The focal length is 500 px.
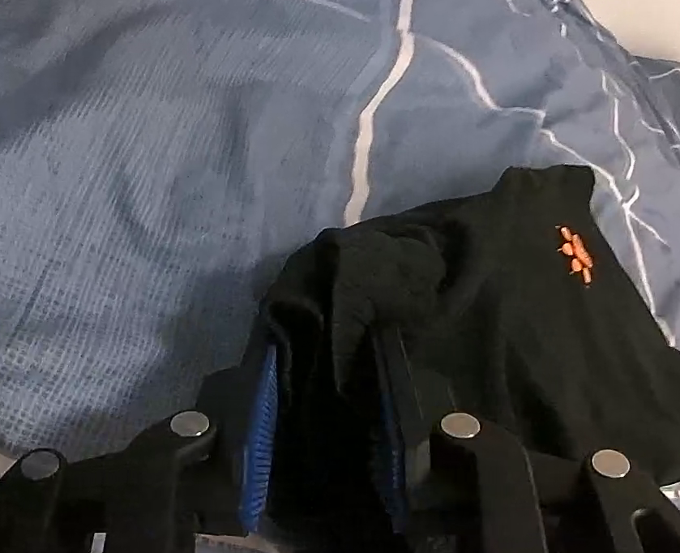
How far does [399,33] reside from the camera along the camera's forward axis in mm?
282

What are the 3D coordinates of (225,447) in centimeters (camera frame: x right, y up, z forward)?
(-1.9, -2.9, 7.9)

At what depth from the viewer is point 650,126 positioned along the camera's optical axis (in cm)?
66.2

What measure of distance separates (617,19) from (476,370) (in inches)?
46.29

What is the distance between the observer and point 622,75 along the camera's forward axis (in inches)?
29.35

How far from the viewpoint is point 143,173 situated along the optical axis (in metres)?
0.15

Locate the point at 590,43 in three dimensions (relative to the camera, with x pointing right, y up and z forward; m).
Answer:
(0.465, 0.407, 0.752)

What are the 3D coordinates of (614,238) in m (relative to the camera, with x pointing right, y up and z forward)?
(0.237, 0.025, 0.382)

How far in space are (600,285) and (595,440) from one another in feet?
0.39

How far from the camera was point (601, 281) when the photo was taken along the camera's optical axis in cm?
29.7

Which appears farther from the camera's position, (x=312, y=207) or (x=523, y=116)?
(x=523, y=116)

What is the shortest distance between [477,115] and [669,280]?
11.33 inches

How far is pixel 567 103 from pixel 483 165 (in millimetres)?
197

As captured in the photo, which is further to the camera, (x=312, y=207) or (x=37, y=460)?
(x=312, y=207)

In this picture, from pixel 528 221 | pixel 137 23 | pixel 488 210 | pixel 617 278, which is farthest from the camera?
pixel 617 278

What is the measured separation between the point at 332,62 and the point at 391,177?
6.7 cm

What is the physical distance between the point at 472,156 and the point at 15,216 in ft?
0.85

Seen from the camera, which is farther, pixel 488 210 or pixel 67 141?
pixel 488 210

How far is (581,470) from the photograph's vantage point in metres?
0.07

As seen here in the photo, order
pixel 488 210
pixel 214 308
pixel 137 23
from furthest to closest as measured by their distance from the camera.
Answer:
pixel 488 210 → pixel 137 23 → pixel 214 308

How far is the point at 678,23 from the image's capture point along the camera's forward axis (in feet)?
3.01

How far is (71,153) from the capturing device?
5.35 inches

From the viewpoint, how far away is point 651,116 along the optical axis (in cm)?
70.0
